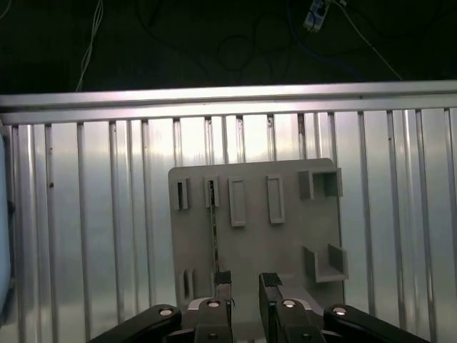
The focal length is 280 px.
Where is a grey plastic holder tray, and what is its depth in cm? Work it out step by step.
Location: (276, 211)
Opposite edges: (174, 255), (340, 245)
Apparent size = sqrt((340 - 174)^2 + (255 - 245)^2) = 166 px
Real size ≈ 20.5 cm
Distance = focal length * real size / apparent size = 280 * 20.5 / 166 = 34.6 cm
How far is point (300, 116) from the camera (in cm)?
36.8
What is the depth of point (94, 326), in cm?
34.3
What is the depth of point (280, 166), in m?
0.351
